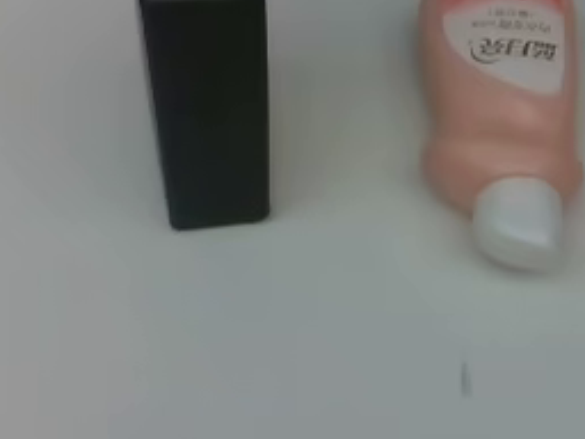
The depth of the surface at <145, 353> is 0.424 meters.
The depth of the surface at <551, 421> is 0.410 meters.
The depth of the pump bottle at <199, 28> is 0.379 meters.
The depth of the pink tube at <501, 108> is 0.442 meters.
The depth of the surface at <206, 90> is 0.396 meters.
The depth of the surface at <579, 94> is 0.486 meters.
